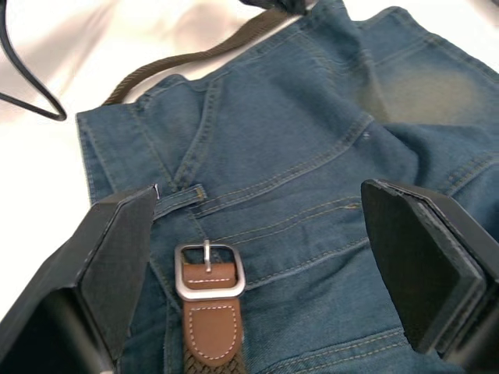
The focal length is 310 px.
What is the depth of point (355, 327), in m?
0.167
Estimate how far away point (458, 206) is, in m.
0.070
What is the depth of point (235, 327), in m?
0.146
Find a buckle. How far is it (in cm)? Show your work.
Pixel: (188, 294)
Opposite edges: (175, 271), (242, 267)
Size in the image = √((242 − 175)² + (271 − 267)²) = 67 px
Actual size ≈ 3.5 cm
Distance = focal length × actual size ÷ size in the image = 310 × 3.5 ÷ 67 = 16.2 cm
